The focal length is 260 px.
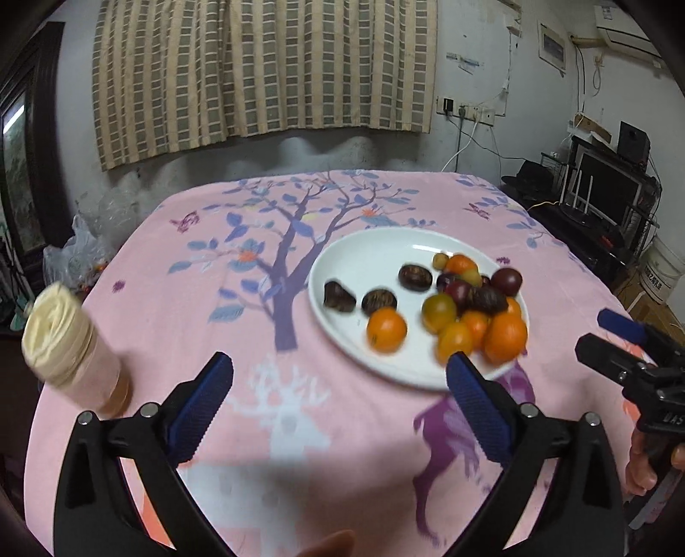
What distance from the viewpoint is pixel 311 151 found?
986 mm

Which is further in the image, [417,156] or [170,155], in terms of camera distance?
[417,156]

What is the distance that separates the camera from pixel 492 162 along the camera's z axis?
1.084m

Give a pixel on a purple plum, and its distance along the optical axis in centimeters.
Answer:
(506,281), 26.1 centimeters

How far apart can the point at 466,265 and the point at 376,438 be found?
8.95 inches

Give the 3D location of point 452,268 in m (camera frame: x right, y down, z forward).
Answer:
(0.143, -0.017, 0.312)

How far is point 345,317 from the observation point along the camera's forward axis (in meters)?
0.273

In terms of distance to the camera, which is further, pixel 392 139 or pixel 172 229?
pixel 392 139

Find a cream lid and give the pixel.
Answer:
(71, 347)

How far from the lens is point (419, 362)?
0.232 metres

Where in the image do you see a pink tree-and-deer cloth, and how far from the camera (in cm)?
[240,300], 30.0 cm

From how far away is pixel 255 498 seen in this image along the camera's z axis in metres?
0.138

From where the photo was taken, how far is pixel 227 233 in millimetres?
411

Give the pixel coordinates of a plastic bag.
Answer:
(81, 253)

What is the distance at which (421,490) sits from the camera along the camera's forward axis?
5.73 inches

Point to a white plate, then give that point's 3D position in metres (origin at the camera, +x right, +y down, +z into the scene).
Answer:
(368, 253), at (0.040, -0.039, 0.353)

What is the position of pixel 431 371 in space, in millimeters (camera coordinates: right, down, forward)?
(86, 83, 223)

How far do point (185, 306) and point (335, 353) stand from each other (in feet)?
0.638

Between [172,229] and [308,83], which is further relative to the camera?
[308,83]

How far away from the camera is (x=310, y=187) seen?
0.563m

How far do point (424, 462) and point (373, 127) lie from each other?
38.09 inches

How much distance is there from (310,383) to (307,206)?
353 mm
